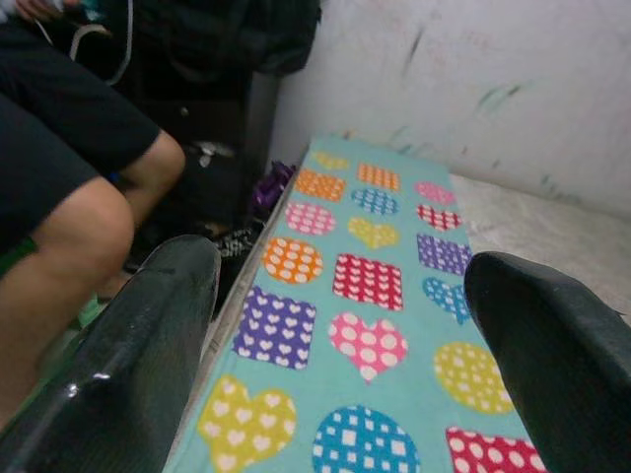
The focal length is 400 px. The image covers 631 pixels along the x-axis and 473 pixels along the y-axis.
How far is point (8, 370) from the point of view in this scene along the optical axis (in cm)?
65.3

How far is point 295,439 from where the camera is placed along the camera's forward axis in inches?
19.13

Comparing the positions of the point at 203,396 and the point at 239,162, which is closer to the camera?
the point at 203,396

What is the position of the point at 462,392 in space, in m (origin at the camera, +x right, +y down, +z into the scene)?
(0.217, 0.237, 0.602)

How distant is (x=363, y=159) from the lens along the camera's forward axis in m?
1.27

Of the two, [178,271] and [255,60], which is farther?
[255,60]

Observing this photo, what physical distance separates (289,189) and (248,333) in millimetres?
500

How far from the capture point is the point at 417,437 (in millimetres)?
526

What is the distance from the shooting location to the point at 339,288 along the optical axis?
740 mm

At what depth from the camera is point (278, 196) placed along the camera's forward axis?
1.25 metres

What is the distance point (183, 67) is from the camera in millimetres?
957

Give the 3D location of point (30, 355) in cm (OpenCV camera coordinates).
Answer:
(-47.7, 19.6, 65.2)

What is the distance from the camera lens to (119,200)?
619 mm

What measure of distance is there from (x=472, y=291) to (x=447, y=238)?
92.4cm

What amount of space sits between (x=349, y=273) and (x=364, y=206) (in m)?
0.29

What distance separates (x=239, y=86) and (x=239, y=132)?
0.12 metres

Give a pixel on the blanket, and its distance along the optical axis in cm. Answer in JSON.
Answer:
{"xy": [371, 286], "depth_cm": 76.4}
